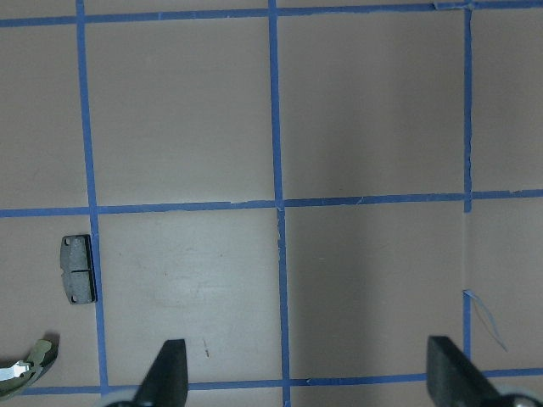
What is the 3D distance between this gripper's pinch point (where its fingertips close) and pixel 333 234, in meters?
0.355

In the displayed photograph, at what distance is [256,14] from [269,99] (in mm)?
105

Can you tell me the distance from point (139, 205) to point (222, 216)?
107 mm

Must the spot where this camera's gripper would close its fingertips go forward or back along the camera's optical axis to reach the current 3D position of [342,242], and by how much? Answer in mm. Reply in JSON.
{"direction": "forward", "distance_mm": 350}

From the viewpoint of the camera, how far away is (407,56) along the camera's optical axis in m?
0.493

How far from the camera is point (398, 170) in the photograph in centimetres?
50.4

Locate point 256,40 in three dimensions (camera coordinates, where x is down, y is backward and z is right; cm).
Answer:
(-20.6, -49.0, -2.1)

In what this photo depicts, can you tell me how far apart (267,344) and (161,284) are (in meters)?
0.160

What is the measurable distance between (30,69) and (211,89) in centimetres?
22.8

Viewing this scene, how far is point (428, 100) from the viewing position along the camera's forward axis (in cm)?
49.8

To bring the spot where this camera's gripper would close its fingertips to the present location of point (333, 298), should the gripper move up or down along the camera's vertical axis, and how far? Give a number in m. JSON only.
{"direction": "down", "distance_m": 0.066}

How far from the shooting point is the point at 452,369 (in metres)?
0.124

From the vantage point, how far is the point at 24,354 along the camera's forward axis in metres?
0.516

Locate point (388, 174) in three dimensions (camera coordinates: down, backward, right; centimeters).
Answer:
(-4.0, -50.4, 14.6)

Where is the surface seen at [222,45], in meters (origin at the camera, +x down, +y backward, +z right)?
(-0.199, -0.490, -0.064)

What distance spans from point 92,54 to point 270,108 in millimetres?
232

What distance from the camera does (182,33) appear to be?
48.9cm

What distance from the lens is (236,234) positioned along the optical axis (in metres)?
0.508

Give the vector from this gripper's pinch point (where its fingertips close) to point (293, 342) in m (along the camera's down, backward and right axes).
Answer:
(0.123, -0.359, 0.014)

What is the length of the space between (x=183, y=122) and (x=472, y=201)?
0.383 metres

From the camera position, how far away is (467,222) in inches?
20.06

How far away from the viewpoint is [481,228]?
0.510 metres
